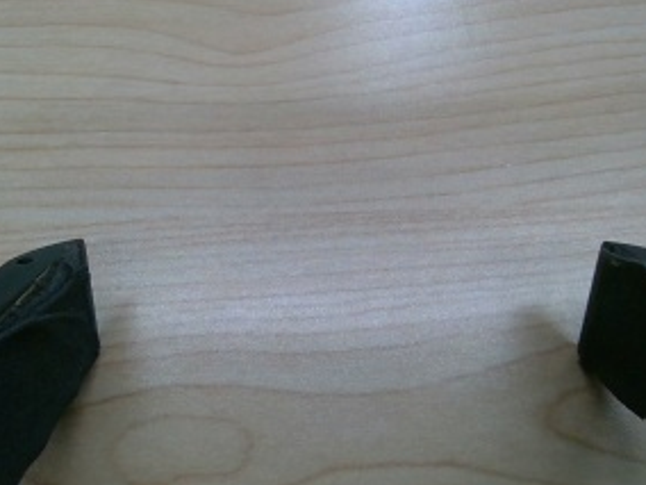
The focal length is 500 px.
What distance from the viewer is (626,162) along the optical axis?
4.69 inches

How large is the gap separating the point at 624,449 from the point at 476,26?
0.105 m

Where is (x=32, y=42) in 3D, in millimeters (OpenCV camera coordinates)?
(-77, -53, 126)

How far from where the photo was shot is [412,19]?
135 mm

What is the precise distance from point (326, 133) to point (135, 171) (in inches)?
1.79

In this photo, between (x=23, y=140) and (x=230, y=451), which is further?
(x=23, y=140)

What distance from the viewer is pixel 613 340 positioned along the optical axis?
82 millimetres

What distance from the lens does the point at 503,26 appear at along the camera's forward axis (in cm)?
13.6

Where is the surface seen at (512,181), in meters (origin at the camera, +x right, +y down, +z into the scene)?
(0.043, -0.014, 0.115)

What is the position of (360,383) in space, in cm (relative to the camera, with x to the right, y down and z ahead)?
(0.7, 2.7, 9.5)

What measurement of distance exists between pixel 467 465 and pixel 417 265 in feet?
0.128

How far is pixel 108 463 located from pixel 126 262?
1.55 inches

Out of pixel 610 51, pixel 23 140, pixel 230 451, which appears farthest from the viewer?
pixel 610 51

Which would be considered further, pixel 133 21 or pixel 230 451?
pixel 133 21

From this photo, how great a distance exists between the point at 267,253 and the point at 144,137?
1.67 inches

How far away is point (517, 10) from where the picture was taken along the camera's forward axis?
0.455ft

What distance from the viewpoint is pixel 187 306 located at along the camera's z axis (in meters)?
0.099

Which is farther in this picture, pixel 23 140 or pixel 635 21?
pixel 635 21

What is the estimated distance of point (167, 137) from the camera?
116mm

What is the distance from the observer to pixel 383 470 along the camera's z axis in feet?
0.291

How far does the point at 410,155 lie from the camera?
117 millimetres

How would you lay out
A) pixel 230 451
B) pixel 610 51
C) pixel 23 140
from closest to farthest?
pixel 230 451 → pixel 23 140 → pixel 610 51
